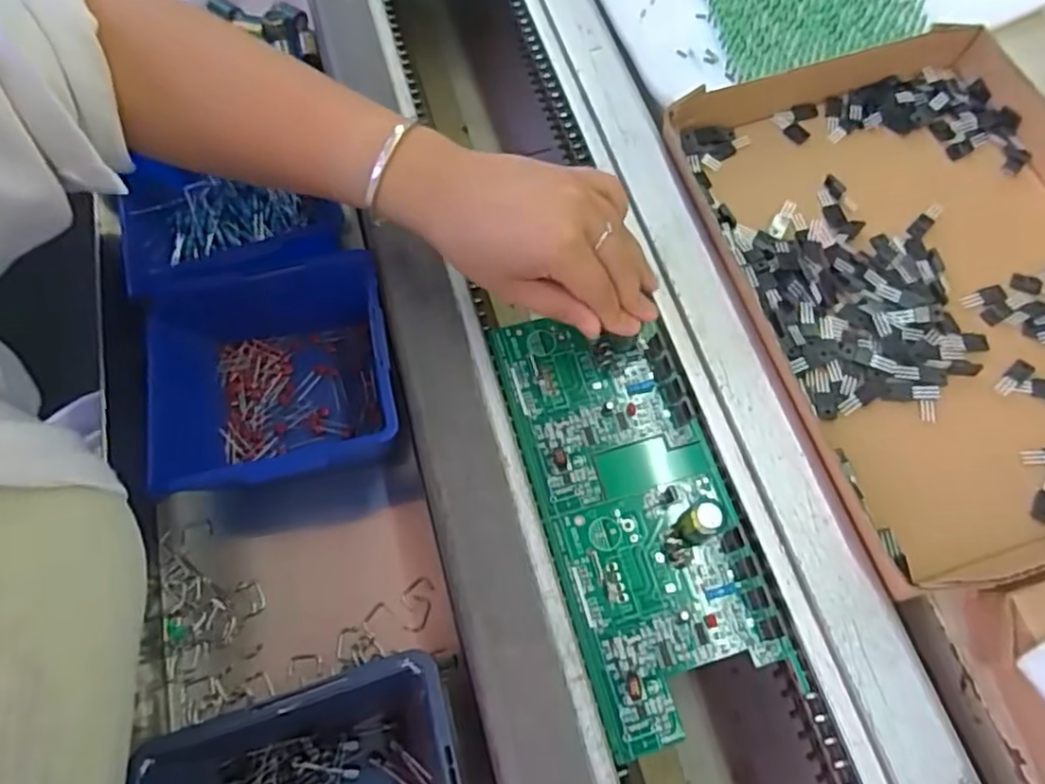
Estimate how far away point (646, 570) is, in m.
0.332
